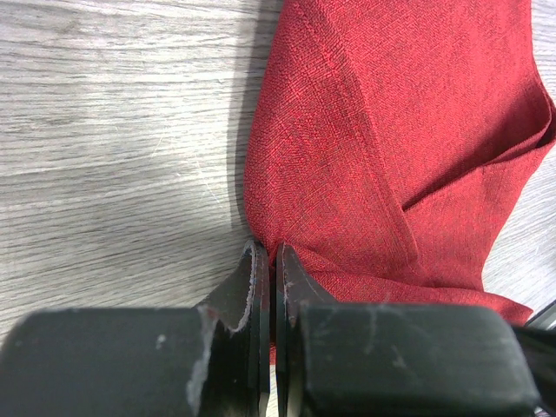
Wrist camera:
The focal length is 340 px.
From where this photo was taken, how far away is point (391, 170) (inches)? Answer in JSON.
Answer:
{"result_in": 7.4}
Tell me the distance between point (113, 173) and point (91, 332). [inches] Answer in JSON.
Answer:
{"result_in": 3.7}
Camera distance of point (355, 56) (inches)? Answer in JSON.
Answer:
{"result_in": 6.2}
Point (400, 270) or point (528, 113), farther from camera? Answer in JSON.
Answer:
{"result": "point (528, 113)"}
